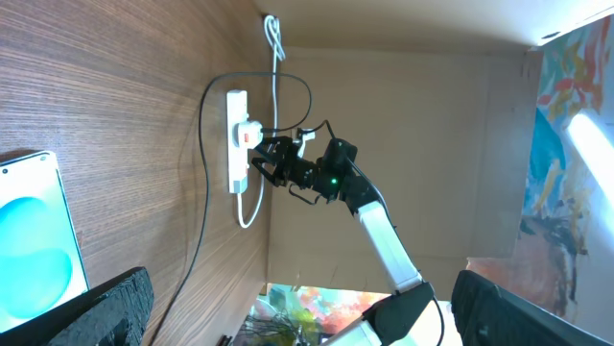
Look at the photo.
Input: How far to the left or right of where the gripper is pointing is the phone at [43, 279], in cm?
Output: Left by 19.8cm
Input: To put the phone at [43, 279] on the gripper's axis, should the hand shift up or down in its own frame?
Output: Down
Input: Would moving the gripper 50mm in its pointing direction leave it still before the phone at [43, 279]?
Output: Yes
